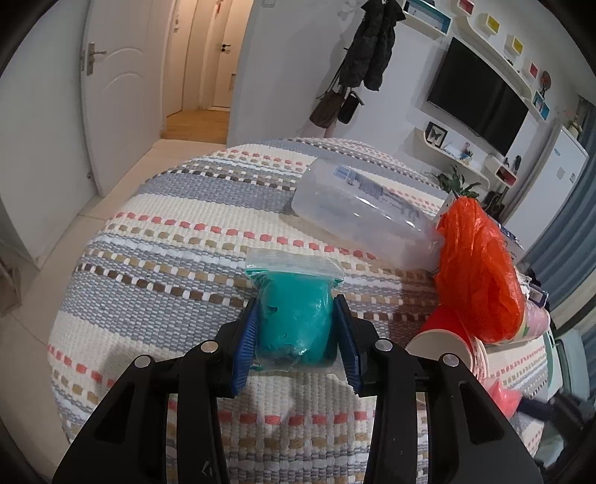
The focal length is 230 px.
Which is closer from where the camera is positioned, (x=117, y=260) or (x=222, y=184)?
(x=117, y=260)

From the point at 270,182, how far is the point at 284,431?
21.4 centimetres

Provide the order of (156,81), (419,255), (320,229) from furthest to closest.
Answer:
1. (156,81)
2. (320,229)
3. (419,255)

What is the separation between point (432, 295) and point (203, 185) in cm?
24.2

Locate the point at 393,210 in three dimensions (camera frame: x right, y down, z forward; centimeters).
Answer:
(7.2, -2.7, 16.3)

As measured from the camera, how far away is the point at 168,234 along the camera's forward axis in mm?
158

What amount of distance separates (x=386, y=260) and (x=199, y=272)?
0.146m

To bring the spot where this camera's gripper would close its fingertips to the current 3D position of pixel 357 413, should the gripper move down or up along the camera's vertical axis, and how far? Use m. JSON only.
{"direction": "down", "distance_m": 0.067}

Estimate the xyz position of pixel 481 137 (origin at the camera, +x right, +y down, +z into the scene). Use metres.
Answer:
(1.604, -0.948, 1.352)

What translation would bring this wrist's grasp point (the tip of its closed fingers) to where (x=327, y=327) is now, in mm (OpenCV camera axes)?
(14, 3, -28)

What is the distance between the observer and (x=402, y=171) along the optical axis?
0.359 metres

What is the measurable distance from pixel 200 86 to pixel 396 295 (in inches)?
131.33

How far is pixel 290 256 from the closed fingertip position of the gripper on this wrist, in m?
0.030

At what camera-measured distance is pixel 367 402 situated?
115 mm

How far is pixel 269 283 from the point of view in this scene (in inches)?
4.53

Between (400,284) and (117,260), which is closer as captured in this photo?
(117,260)

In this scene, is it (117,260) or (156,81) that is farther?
(156,81)

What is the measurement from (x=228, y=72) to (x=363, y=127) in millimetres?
2168

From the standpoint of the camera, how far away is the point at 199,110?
2.454 m

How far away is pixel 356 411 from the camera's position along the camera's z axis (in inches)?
4.31

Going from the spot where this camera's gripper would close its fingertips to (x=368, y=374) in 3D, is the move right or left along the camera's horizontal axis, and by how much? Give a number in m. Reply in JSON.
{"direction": "right", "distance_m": 0.025}

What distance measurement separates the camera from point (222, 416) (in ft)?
0.303

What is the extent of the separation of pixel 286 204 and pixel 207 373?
0.171 meters

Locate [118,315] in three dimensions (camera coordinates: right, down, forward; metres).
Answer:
(-0.115, 0.044, 0.108)

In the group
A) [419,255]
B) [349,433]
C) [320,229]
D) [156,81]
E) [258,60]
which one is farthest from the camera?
[156,81]

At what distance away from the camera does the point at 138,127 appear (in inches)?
53.14

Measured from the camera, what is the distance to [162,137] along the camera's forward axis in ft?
5.911
